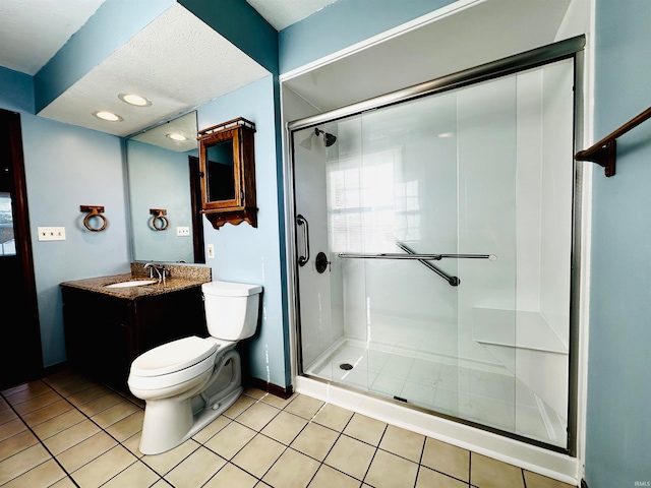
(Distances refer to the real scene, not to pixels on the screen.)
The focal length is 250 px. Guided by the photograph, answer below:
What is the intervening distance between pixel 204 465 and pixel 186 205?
1818 millimetres

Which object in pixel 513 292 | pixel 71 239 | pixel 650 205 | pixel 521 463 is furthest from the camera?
pixel 71 239

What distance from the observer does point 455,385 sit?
5.61ft

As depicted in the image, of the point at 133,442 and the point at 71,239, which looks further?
the point at 71,239

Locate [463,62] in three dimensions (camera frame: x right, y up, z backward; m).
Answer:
(0.85, 1.12, -1.56)

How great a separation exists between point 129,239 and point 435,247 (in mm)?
2921

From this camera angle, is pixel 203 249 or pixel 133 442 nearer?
pixel 133 442

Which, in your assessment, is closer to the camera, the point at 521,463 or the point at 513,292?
the point at 521,463

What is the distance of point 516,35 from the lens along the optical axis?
1344 mm

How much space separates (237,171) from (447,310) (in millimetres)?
1902

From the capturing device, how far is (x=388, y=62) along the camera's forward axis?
1537 millimetres

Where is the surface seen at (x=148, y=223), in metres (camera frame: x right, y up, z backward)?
(-1.72, 0.20, -2.45)

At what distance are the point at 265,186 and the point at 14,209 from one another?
1974mm

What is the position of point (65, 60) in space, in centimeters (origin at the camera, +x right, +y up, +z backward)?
(-174, 123, -169)

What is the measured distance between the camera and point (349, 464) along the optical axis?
1234 mm

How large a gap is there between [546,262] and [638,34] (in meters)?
1.28

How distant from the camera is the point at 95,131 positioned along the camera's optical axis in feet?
7.69

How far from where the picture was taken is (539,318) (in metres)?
1.66

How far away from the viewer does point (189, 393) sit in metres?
1.41

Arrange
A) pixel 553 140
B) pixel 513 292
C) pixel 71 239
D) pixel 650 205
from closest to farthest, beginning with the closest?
pixel 650 205 → pixel 553 140 → pixel 513 292 → pixel 71 239

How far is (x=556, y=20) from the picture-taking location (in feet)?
4.10

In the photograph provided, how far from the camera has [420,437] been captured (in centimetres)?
138

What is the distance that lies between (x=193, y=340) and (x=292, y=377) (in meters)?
0.72
